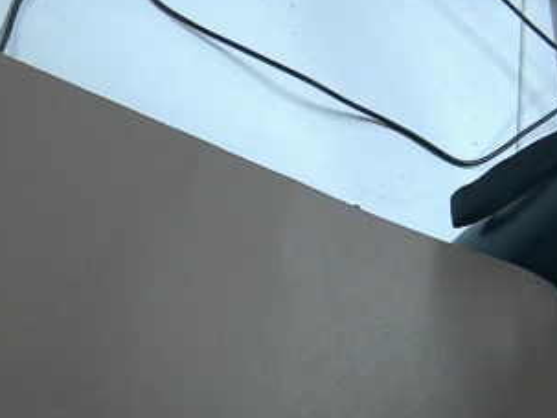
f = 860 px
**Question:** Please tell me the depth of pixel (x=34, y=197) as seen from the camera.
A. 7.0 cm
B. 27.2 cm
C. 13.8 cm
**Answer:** B

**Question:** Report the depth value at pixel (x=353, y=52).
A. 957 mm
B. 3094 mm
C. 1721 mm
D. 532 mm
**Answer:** D

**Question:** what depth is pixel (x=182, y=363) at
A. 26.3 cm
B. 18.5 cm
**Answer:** A

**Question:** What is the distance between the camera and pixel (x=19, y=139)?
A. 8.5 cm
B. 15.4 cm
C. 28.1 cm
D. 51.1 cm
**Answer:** C

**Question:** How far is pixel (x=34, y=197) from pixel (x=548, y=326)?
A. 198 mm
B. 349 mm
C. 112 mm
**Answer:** A

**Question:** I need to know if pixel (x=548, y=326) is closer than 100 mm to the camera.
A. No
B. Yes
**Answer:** A

